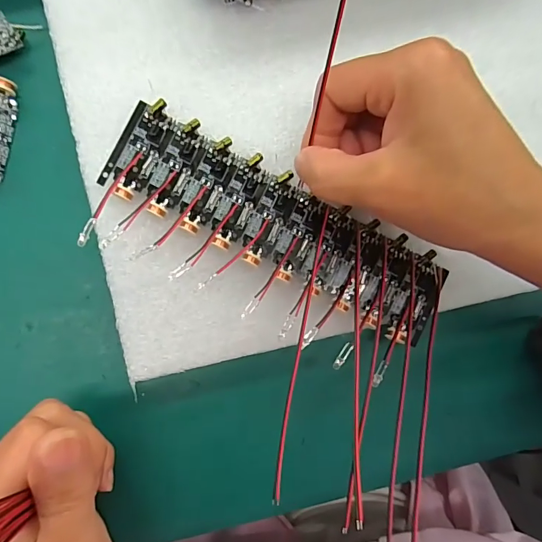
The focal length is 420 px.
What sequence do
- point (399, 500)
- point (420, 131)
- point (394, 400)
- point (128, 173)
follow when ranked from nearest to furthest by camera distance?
point (420, 131) → point (128, 173) → point (394, 400) → point (399, 500)

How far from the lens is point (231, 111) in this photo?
0.201 m

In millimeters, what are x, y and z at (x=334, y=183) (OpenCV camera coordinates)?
(23, -32, 162)

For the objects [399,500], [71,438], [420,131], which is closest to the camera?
[71,438]

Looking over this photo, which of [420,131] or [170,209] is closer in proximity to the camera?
[420,131]

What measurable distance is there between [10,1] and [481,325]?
0.918 feet

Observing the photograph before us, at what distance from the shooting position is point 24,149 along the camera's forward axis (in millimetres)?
195

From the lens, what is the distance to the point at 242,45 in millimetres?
205

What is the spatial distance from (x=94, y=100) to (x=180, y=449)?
0.167 metres

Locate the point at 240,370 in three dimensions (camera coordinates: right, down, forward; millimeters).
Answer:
(-15, 50, 204)

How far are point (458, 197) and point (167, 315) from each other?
0.414 ft

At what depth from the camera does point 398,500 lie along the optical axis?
0.993ft

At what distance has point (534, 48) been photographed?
0.232 m

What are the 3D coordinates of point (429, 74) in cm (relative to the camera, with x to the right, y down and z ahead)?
(5.0, -6.2, 14.3)

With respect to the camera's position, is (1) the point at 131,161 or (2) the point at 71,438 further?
(1) the point at 131,161

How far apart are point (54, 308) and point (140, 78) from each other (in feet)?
0.366

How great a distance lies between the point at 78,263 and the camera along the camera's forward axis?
195 mm

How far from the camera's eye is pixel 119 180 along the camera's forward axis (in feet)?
0.602

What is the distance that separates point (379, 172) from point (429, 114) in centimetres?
2.3

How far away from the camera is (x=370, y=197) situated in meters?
0.156

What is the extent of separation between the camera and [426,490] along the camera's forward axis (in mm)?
320

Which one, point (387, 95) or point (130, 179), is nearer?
point (387, 95)

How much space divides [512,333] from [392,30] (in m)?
0.167
